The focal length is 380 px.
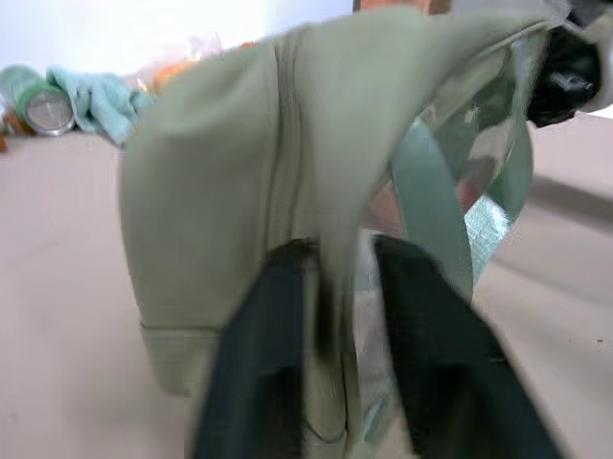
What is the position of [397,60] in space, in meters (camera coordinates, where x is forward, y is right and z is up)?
(0.100, 0.024, 0.045)

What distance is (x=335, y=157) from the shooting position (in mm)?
95

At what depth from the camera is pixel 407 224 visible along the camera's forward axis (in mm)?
129

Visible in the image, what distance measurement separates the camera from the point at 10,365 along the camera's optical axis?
187 mm

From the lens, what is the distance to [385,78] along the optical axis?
3.85 inches

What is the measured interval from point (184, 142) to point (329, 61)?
47 millimetres

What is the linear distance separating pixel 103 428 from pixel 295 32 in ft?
0.575

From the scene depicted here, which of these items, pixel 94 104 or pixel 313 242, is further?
pixel 94 104

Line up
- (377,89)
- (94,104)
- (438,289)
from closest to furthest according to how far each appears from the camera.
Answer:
(438,289) → (377,89) → (94,104)

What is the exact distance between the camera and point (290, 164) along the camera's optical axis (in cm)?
10.8

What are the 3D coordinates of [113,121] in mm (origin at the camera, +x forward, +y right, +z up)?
(431, -222, 124)

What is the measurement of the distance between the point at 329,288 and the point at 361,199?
0.075 feet

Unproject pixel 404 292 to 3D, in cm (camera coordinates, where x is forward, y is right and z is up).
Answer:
(7.2, 1.9, -1.2)

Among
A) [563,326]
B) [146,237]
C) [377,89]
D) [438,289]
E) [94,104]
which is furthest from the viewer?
[94,104]

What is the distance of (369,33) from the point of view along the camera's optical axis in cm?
10.6

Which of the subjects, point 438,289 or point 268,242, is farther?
point 268,242

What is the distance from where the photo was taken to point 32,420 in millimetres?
164

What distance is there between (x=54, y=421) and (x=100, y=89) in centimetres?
41.1

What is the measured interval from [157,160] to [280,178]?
3.8 centimetres

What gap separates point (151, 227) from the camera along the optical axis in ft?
0.401

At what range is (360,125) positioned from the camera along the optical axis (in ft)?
0.309

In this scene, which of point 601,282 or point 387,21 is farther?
point 601,282

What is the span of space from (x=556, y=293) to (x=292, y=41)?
23.1cm
